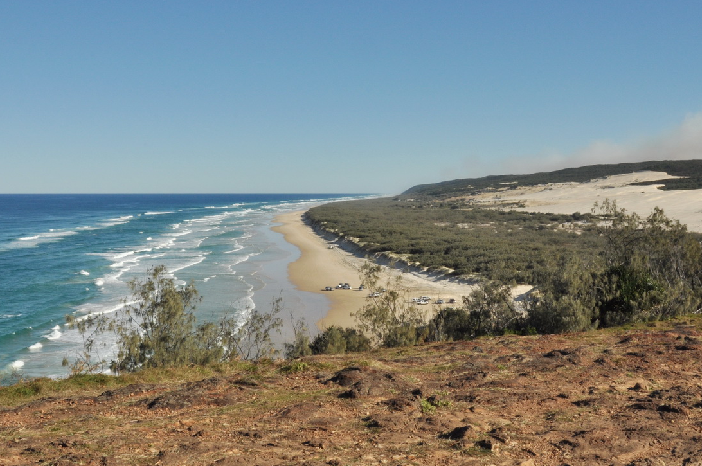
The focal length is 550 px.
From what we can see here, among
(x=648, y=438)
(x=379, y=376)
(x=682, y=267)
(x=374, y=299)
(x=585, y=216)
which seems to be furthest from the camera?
(x=585, y=216)

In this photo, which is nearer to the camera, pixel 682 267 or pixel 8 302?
pixel 682 267

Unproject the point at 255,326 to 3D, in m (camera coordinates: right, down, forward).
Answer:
(-3.21, 3.20, 18.84)

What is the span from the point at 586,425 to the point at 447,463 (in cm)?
224

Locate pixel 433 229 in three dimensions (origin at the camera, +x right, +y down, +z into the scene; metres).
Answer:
(10.18, -0.36, 66.53)

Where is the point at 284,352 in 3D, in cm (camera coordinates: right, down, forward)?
(-250, 456, 2104)

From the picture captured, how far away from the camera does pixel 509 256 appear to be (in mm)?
40167

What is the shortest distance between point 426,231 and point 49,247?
40372 mm

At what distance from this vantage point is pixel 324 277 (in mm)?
41239

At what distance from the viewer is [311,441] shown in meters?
6.53

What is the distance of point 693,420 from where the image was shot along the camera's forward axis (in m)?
6.87

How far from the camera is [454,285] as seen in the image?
35.6m

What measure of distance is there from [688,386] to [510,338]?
17.3ft

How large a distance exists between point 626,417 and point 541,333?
9584 mm

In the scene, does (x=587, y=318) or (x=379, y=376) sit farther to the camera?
(x=587, y=318)

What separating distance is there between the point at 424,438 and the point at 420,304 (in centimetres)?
2276

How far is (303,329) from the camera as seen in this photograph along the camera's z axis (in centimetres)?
1808

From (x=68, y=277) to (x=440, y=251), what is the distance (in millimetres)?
28608

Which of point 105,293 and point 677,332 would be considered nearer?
point 677,332

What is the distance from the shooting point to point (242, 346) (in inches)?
803

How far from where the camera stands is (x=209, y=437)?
6.73 meters

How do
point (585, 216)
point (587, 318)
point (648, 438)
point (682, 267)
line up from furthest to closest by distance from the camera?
point (585, 216), point (682, 267), point (587, 318), point (648, 438)

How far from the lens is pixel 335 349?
16.9 metres
